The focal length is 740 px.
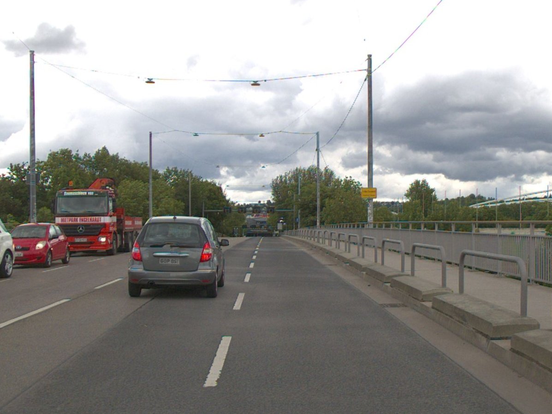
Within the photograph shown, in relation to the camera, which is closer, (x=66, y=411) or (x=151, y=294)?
(x=66, y=411)

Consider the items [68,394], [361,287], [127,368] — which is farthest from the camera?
[361,287]

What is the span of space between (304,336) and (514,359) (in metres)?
3.10

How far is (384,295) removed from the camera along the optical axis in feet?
53.4

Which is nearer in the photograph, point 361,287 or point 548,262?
point 548,262

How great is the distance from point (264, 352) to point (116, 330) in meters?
2.79

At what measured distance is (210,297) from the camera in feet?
46.6

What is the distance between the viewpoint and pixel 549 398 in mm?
6691

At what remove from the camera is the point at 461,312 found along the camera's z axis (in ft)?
34.6

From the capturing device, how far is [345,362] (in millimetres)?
8449

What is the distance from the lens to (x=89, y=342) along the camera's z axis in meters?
9.56

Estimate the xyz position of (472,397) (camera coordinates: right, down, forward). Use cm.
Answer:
(181, 167, 676)

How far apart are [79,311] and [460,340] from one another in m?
6.48

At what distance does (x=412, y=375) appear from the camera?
769cm

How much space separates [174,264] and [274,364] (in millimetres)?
6071

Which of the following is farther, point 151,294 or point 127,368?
point 151,294

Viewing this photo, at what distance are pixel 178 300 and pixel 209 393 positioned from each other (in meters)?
7.93

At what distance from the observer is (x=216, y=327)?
11.1 metres

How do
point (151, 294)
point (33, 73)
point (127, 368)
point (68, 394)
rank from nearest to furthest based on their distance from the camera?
point (68, 394) < point (127, 368) < point (151, 294) < point (33, 73)

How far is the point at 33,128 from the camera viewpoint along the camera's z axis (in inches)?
1728

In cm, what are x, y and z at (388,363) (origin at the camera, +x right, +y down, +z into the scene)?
(129, 169, 840)

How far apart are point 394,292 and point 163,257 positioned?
5044 millimetres

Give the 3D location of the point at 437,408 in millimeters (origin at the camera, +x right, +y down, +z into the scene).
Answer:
(1395, 1655, 6329)
